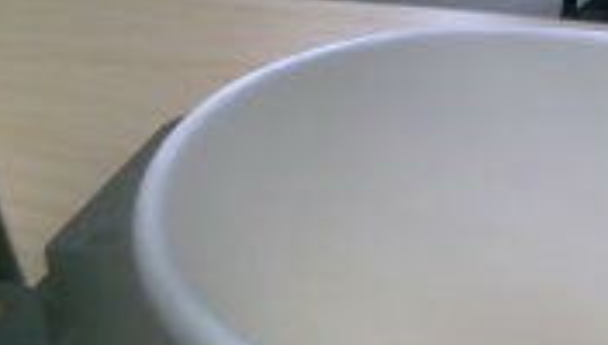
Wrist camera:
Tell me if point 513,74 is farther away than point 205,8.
no
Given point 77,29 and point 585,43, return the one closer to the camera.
point 585,43
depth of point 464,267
0.112 m
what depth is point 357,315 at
0.105 m
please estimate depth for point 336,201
0.101 m
